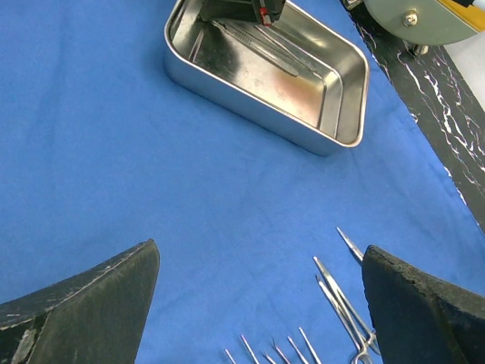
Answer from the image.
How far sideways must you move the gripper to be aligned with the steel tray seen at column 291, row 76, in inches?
Right by 1.4 in.
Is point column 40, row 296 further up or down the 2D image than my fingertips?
Down.
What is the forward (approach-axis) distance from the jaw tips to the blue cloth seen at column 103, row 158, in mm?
~152 mm.
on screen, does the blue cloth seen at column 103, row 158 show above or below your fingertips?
Above.
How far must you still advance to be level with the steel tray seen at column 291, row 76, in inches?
~13.2 in.
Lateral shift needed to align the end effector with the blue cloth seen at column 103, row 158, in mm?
Left by 139 mm.
